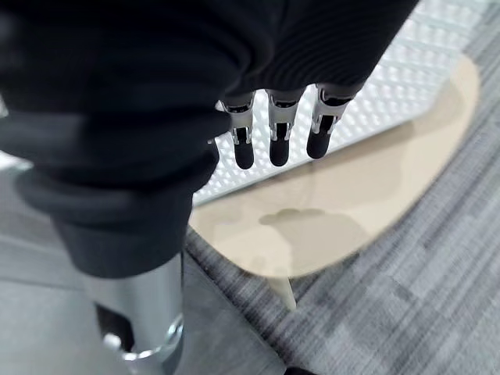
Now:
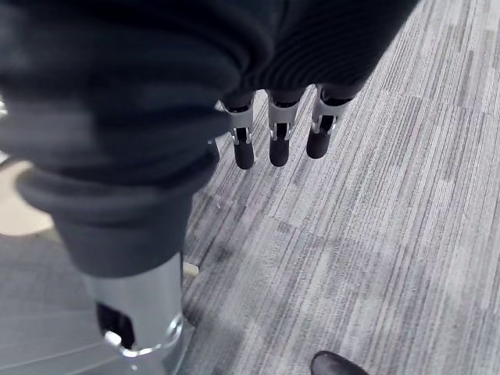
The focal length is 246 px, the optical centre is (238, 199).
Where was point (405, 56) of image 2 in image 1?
out of view
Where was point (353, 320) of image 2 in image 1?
out of view
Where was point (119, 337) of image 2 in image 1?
on the gripper
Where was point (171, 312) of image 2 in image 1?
on the gripper
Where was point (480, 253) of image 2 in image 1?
out of view
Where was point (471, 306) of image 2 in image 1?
out of view
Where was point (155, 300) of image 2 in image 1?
on the gripper
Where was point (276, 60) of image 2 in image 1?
on the gripper
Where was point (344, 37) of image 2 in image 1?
on the gripper
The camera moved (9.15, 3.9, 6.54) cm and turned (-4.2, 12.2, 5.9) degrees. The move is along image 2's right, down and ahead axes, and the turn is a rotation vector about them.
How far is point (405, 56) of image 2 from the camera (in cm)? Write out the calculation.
Match in image 1: out of view, so can't triangulate
Estimated depth: about 73.2 cm
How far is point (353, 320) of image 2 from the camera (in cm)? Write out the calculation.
Match in image 1: out of view, so can't triangulate
Estimated depth: about 52.7 cm
